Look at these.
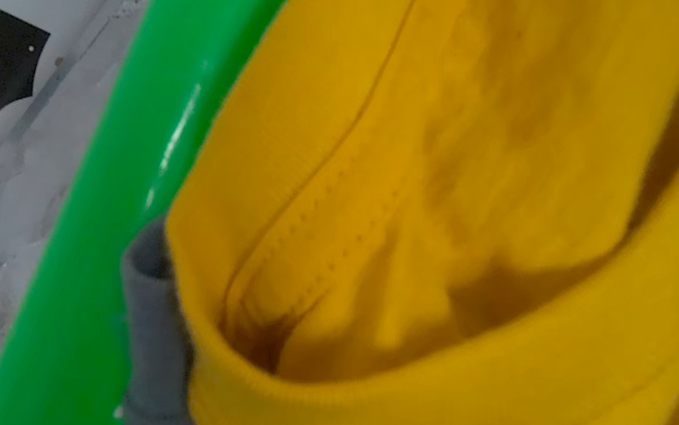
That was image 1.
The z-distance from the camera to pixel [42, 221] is 18.5 centimeters.
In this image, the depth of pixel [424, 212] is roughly 9.1 centimeters.
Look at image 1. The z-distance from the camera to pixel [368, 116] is 8.6 centimeters.
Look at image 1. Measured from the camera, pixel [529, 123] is 9.1 centimeters away.
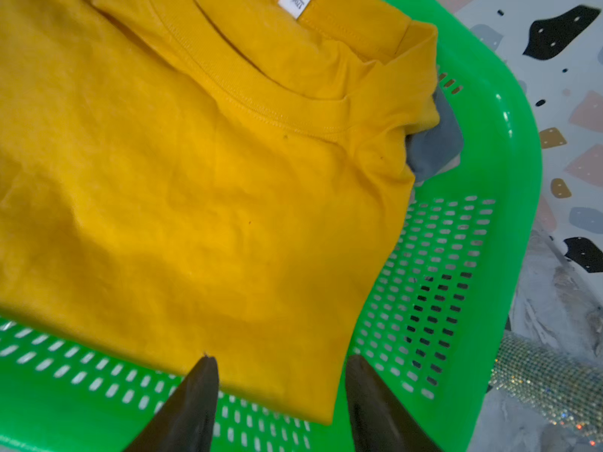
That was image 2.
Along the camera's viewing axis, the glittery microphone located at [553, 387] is 14.9 centimeters out.
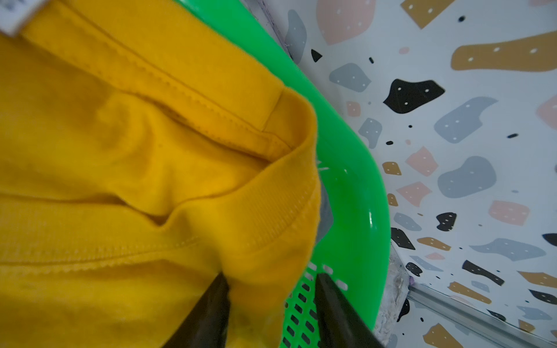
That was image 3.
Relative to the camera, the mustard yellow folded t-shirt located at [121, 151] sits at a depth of 7.4 centimeters.
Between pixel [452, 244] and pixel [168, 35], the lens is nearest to pixel [168, 35].
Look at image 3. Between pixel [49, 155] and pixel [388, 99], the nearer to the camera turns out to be pixel [49, 155].
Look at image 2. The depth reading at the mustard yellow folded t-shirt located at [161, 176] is 13.5 centimeters.
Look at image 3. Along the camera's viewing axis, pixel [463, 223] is 22.9 centimeters out.
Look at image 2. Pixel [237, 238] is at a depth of 14.5 centimeters.
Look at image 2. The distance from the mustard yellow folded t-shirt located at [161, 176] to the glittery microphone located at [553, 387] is 24.0 centimeters.
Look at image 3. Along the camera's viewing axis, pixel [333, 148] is 10.3 centimeters out.
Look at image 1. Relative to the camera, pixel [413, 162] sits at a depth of 9.2 centimeters.
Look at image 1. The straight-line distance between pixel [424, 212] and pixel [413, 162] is 0.9 centimeters.
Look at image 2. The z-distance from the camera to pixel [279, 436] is 13.6 centimeters.
